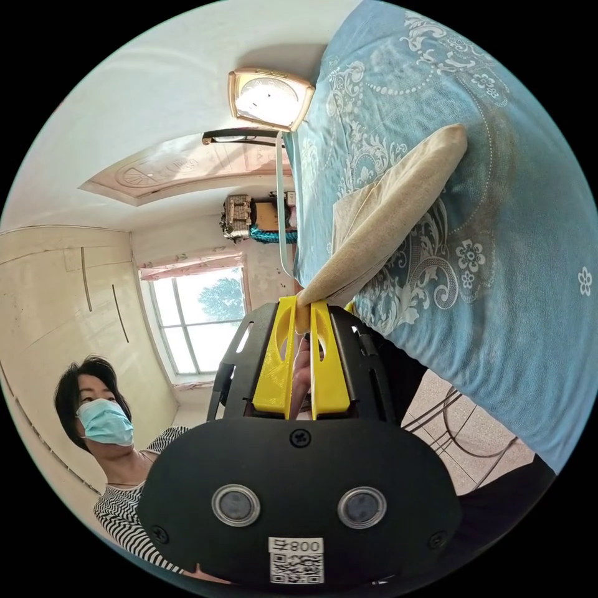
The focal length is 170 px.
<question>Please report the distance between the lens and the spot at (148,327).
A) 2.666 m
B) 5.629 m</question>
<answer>A</answer>
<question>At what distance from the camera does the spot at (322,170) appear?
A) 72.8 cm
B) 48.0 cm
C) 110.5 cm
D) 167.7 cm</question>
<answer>B</answer>
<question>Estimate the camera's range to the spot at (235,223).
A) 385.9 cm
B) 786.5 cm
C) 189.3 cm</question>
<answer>C</answer>
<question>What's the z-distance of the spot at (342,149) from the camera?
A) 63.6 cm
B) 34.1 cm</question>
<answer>B</answer>
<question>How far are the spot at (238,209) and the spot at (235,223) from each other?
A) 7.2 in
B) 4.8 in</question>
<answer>A</answer>
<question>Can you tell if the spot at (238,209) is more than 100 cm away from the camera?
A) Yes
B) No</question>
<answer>A</answer>
